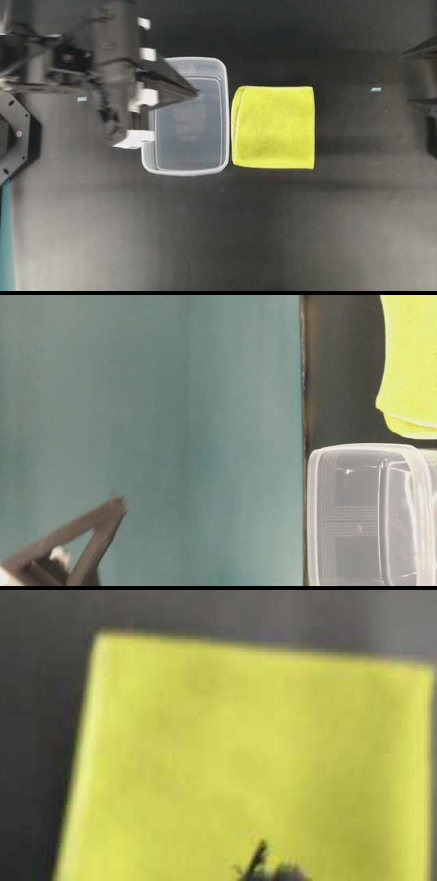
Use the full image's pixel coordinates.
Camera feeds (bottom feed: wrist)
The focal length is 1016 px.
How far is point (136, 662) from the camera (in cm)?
44.4
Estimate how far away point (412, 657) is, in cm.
45.2
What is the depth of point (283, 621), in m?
0.455
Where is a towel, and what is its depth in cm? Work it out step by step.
Location: (251, 778)
Edges: (71, 785), (431, 792)
Size in the image = √((431 - 71)² + (792 - 785)²) = 360 px
Actual size ≈ 15.2 cm
Distance from the camera = focal length · actual size / size in the image = 1016 · 15.2 / 360 = 42.9 cm
